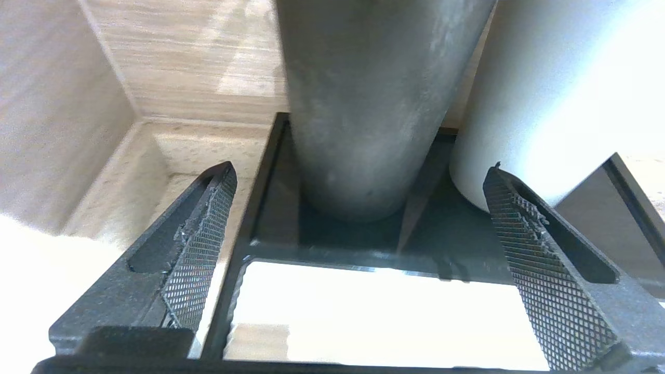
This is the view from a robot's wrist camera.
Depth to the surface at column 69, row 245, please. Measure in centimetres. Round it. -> 18 centimetres
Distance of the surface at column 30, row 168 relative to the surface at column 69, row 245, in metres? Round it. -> 0.05 metres
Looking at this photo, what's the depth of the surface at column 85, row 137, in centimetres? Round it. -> 20 centimetres
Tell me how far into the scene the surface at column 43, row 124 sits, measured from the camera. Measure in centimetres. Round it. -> 17 centimetres
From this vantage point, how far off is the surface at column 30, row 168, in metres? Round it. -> 0.16 metres
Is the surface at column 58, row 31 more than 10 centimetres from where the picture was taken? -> yes
